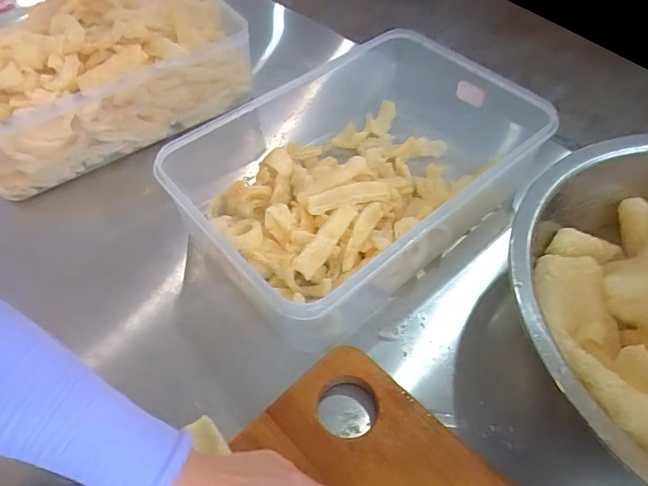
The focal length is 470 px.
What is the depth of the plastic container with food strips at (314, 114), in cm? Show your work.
Opposite edges: (250, 303), (516, 83)
True size ≈ 37.6 cm
Apparent size = √((516 − 250)² + (303 − 83)²) = 345 px
Distance from the camera = focal length × true size ÷ apparent size = 470 × 37.6 ÷ 345 = 51.2 cm
